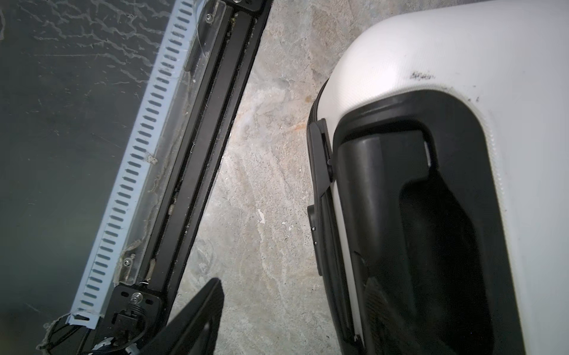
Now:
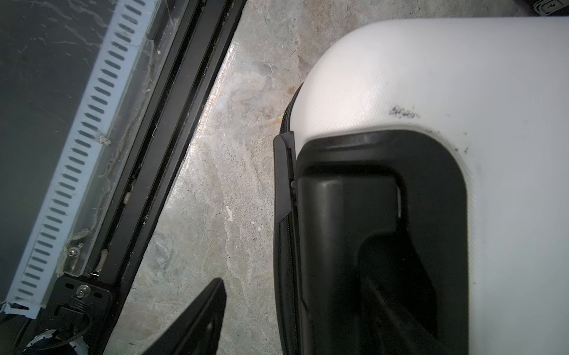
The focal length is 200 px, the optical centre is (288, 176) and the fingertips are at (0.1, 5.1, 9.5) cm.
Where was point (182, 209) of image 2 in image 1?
[219, 215]
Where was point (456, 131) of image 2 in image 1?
[466, 85]
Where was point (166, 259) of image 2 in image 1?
[206, 263]
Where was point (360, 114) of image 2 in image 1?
[386, 83]
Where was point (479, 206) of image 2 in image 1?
[494, 145]
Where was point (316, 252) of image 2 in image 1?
[361, 199]
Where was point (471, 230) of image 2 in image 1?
[491, 165]
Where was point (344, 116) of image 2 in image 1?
[373, 87]
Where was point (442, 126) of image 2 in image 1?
[454, 83]
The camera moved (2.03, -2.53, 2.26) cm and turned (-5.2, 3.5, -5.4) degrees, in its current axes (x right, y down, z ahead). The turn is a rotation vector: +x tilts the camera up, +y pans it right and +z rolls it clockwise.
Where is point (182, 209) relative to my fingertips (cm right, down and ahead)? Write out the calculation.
Same point in image 1: (219, 215)
Lens distortion: small
Corrected for the turn = (219, 215) rotated by (5.2, -3.5, 5.4) degrees = (203, 190)
Shift in x = 203 - 182 = 21 px
Pixels from centre = 203 - 288 = -85 px
Depth = (focal length * move right - pixels from centre * move ahead) / shift = (200 * 2.03 - (-85) * 2.26) / 21 = (406 - (-192.1)) / 21 = 598.1 / 21 = 28.5 cm
Right of the camera: about -15.1 cm
Down from the camera: about 4.4 cm
From the fingertips = (right, down, depth) - fingertips = (-15.1, 4.4, 28.5) - (0.1, 5.1, 9.5) = (-15.2, -0.7, 19.0) cm
Between the fingers? no
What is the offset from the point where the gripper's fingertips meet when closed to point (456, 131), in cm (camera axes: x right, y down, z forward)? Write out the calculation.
Same point in image 1: (466, 85)
Lens distortion: small, but non-square pixels can throw off triangulation
Depth: about 8.5 cm
Right of the camera = (x - centre x) * depth / focal length = (456 - 288) * 8.5 / 200 = 7.1 cm
Down from the camera = (y - centre y) * depth / focal length = (131 - 176) * 8.5 / 200 = -1.9 cm
From the fingertips = (right, down, depth) - fingertips = (7.1, -1.9, 8.5) - (0.1, 5.1, 9.5) = (7.0, -7.0, -1.0) cm
Between the fingers? no
